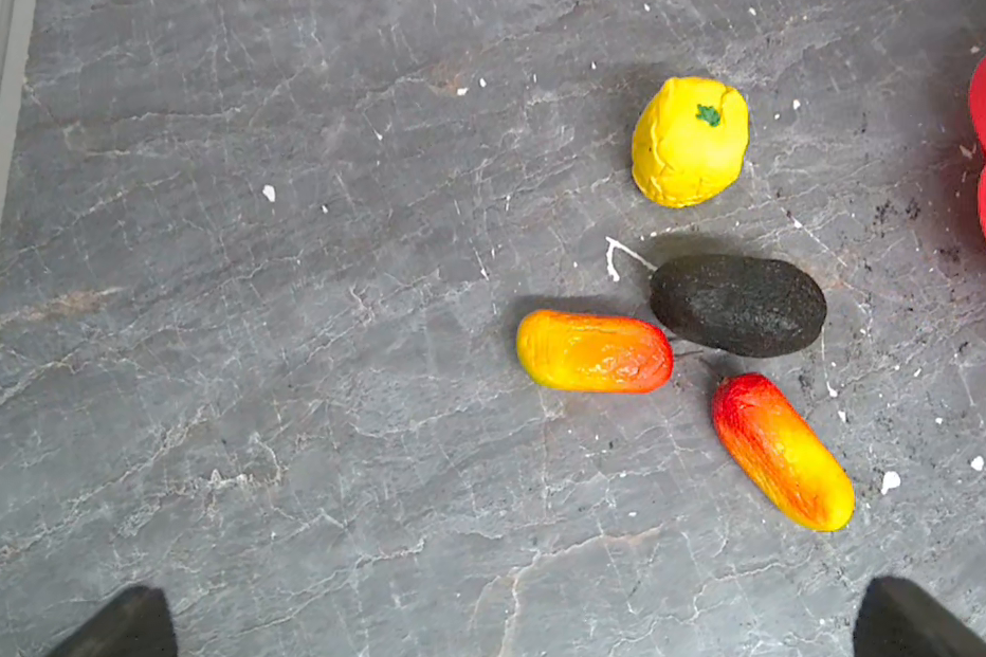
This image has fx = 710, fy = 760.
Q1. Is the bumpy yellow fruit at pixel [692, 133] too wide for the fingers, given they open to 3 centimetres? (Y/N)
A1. Y

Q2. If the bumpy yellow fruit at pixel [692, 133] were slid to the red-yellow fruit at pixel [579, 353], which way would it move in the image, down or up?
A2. Down

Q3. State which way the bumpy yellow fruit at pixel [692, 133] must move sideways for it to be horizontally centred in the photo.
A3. Left

